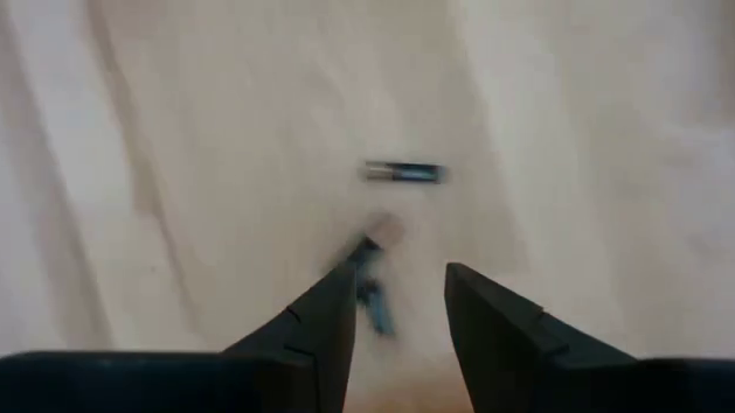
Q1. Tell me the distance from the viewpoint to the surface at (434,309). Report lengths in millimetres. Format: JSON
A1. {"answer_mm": 210}

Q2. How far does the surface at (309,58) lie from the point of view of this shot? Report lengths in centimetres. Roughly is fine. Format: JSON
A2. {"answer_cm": 21}

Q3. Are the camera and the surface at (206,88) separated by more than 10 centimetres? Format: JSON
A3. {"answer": true}

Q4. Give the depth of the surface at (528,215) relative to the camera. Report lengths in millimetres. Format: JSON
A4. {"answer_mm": 212}

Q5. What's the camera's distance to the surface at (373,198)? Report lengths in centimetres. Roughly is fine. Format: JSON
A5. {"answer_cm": 21}

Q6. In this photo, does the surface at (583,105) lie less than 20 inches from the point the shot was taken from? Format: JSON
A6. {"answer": true}

